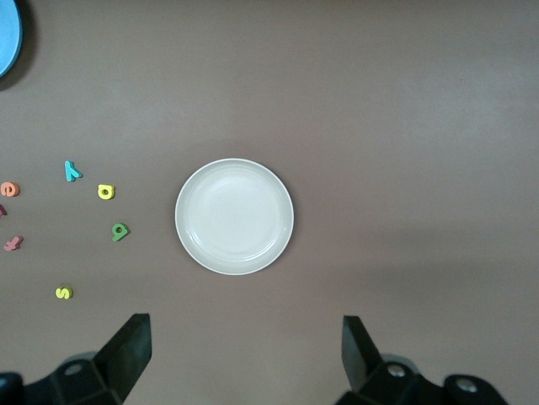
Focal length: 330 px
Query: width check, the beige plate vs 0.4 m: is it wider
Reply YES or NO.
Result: NO
